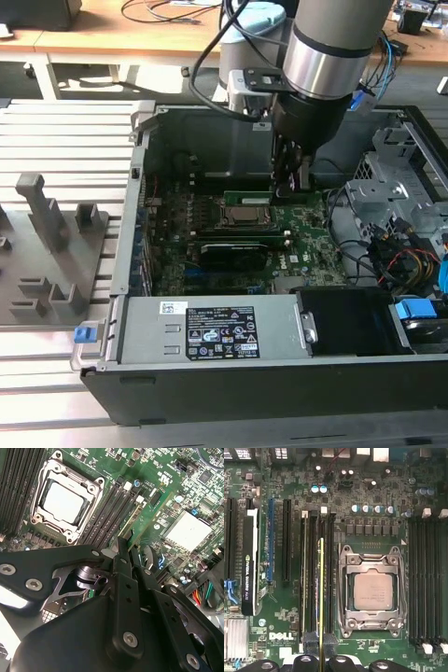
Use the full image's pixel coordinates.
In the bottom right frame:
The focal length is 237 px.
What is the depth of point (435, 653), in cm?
26.5
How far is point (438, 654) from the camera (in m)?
0.26
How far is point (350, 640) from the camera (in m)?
0.26
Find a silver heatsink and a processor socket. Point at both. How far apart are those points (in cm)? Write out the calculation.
Silver heatsink: pixel (227, 638), depth: about 24.4 cm
Processor socket: pixel (372, 592), depth: about 25.8 cm
Gap in the image plane: about 16.2 cm
Depth gap = 25.8 - 24.4 = 1.4 cm
Total distance = sqrt(gap in the image plane^2 + depth gap^2) = sqrt(16.2^2 + 1.4^2) = 16.3 cm
